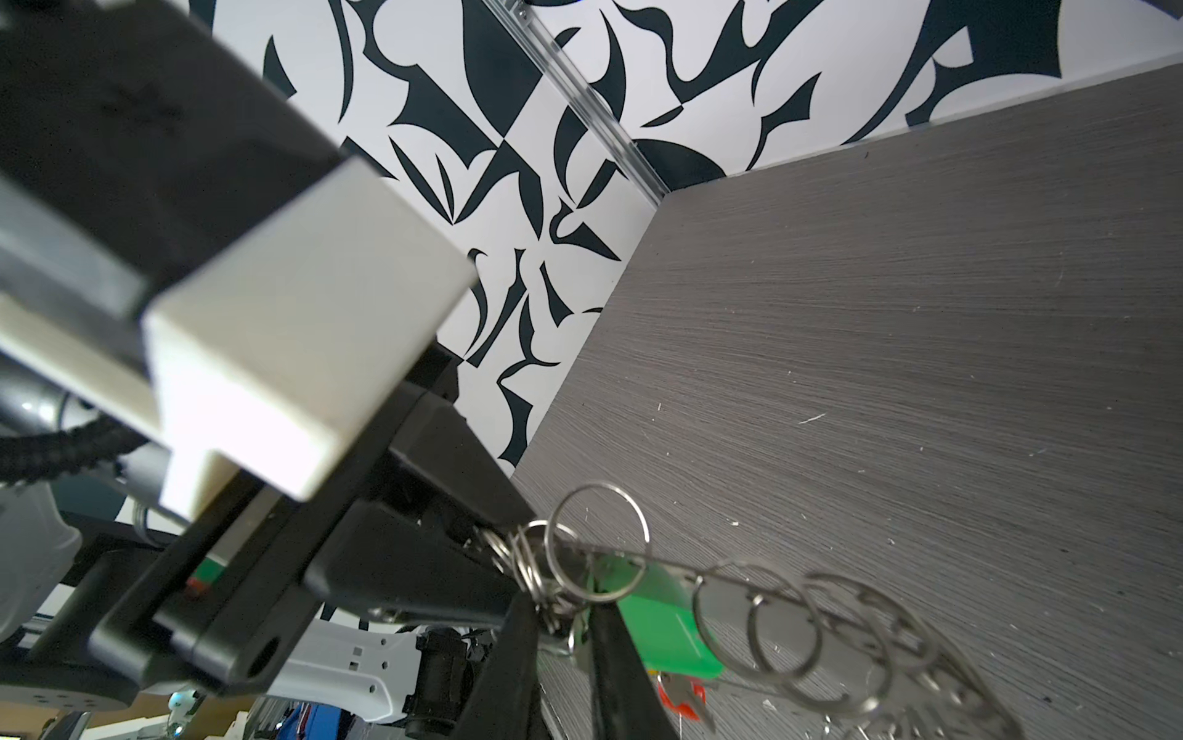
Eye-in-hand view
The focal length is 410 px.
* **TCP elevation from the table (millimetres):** 305
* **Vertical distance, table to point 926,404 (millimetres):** 0
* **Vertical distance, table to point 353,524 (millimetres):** 345
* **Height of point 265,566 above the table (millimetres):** 357
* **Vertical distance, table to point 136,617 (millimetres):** 373
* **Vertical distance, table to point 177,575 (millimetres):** 370
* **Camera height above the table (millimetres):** 377
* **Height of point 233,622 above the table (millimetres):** 358
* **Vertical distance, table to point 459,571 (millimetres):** 318
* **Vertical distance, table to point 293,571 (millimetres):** 352
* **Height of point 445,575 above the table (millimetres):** 321
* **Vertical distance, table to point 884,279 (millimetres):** 0
